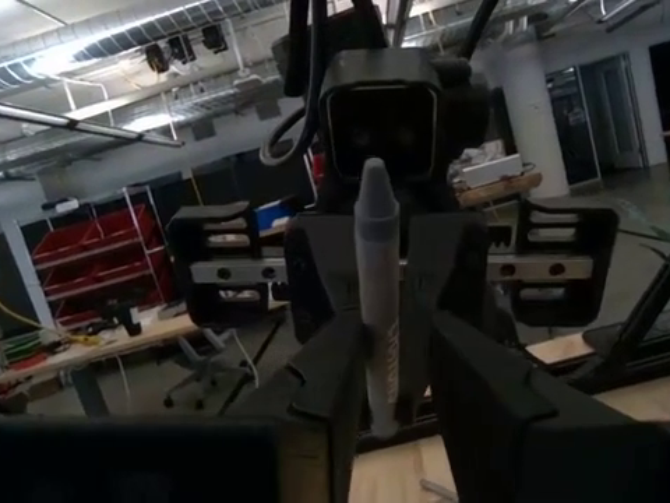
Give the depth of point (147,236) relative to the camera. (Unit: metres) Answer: 4.389 m.
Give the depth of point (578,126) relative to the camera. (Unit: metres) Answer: 4.674 m.
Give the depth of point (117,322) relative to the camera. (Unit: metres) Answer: 2.382 m.
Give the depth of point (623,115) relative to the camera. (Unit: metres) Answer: 4.627 m.
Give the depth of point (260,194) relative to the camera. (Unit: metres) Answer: 4.593 m.
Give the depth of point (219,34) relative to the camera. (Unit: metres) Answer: 4.242 m.
